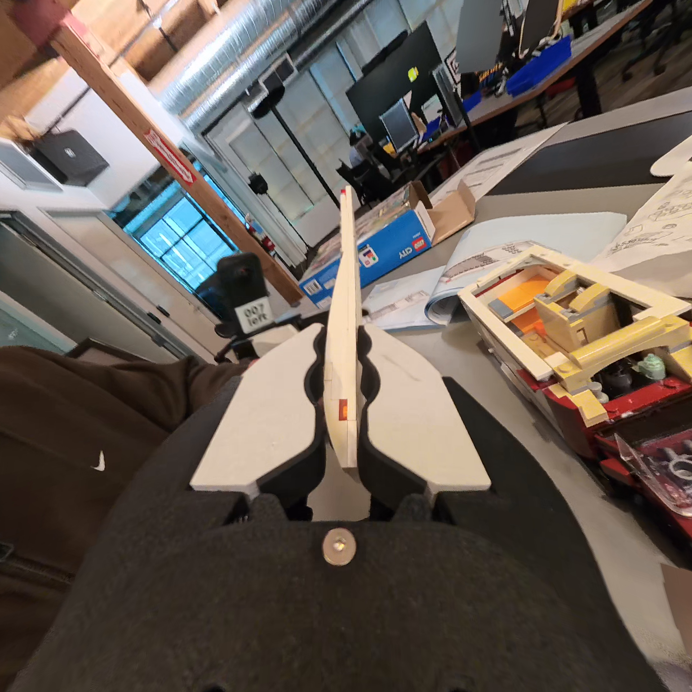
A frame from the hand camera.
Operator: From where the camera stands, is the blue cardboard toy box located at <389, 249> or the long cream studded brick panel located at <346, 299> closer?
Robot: the long cream studded brick panel
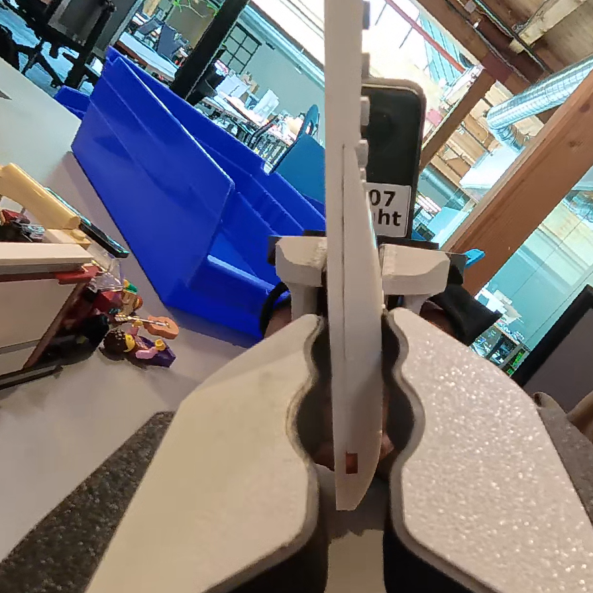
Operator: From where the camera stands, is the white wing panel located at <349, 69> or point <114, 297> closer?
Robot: the white wing panel located at <349, 69>
